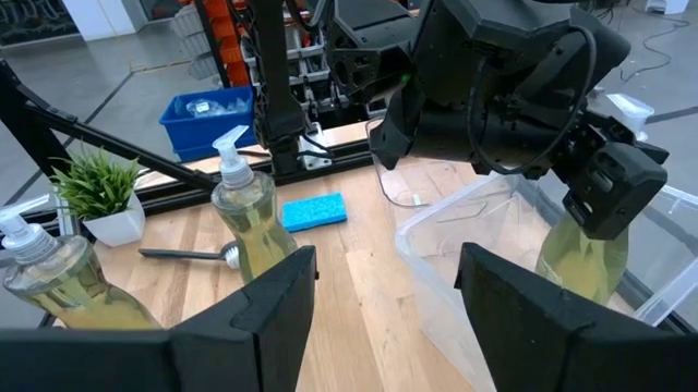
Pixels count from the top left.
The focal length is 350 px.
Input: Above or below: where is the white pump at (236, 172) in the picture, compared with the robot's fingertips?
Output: The white pump at (236, 172) appears above the robot's fingertips in the picture.
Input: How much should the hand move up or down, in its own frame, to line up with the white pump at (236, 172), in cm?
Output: The gripper's vertical error to the white pump at (236, 172), expressed in its own frame, is 3.7 centimetres down.
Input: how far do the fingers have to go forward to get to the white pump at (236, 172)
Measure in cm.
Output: Approximately 21.4 centimetres.
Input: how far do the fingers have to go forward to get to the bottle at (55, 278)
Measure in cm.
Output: Approximately 14.7 centimetres.
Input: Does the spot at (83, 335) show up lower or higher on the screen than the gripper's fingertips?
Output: In the picture, the spot at (83, 335) appears lower than the gripper's fingertips.
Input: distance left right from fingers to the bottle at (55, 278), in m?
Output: 0.254 metres to the left to line up with the bottle at (55, 278).
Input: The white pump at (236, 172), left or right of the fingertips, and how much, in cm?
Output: It comes to 11.6 centimetres to the left.
